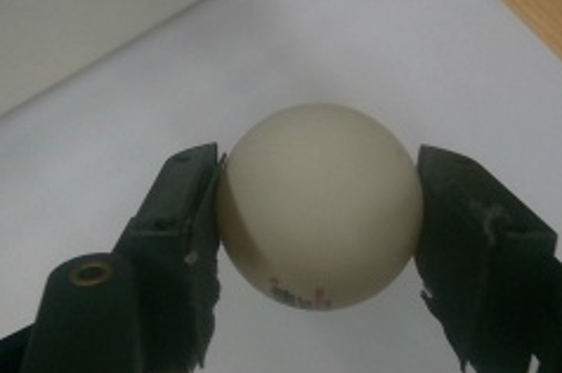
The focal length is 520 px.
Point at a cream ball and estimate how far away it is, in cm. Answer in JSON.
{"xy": [317, 204], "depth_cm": 8.7}
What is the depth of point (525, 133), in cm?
30.4
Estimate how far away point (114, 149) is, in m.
0.27
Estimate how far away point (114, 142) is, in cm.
27.1
